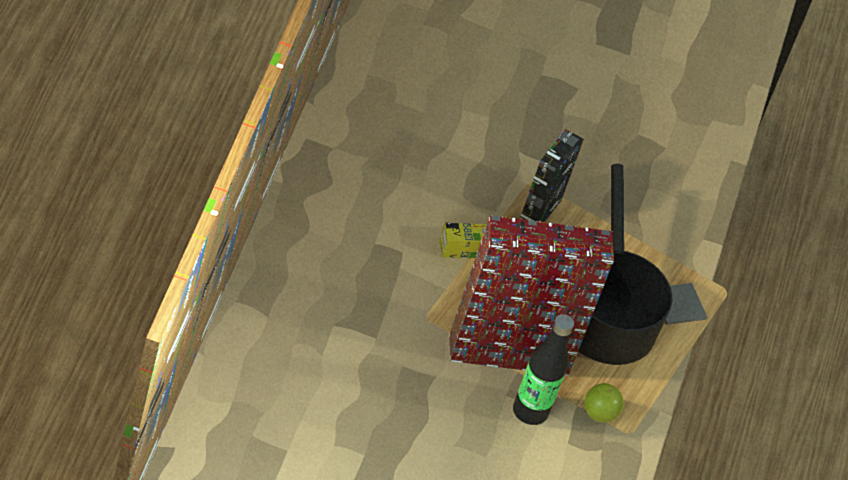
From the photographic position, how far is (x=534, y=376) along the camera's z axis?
527.9cm

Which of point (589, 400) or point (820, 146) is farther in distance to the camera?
point (820, 146)

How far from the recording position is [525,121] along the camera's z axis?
5.788 metres

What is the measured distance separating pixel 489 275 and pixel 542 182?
34.7 centimetres

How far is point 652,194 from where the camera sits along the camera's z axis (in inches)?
225.97

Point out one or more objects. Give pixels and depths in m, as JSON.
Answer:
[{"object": "bottle", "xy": [544, 374], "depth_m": 5.263}, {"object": "box", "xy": [552, 177], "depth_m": 5.523}]

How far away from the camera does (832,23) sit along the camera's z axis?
7.492 m

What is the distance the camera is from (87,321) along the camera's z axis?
651.6 cm

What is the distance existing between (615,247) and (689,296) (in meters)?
0.174

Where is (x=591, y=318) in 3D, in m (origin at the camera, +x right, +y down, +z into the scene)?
(0.271, 0.127, 5.410)

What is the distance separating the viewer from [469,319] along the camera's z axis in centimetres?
532.8

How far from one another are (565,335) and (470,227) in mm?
400

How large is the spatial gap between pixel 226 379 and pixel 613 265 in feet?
2.283

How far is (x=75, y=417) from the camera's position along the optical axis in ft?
20.872

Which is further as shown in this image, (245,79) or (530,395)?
(245,79)

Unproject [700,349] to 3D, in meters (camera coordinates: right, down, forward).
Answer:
(0.562, 0.223, 6.795)

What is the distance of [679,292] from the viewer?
220.46 inches

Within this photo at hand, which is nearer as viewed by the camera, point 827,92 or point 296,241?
point 296,241
